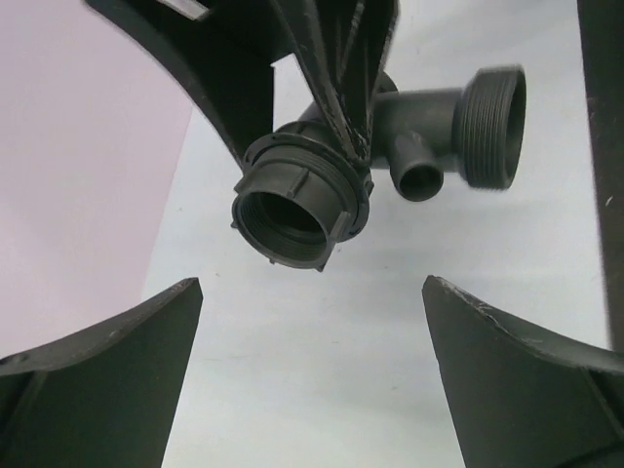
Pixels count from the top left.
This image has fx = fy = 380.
What's the additional depth of the spot at (593,20) compared with the spot at (482,371)? Approximately 25.5cm.
Relative to the camera, is the spot at (593,432) nearer than the spot at (120,414)? (yes/no) Yes.
I want to know how far the spot at (610,201) is from the camera. Approximately 29.6cm.
What distance is there between the spot at (482,371) and the spot at (120,414)? Approximately 9.0cm.
Work out whether the spot at (540,267) or the spot at (211,79) is the more distant one. The spot at (540,267).
how far between the spot at (610,201) and the spot at (593,432) Approximately 30.5cm.
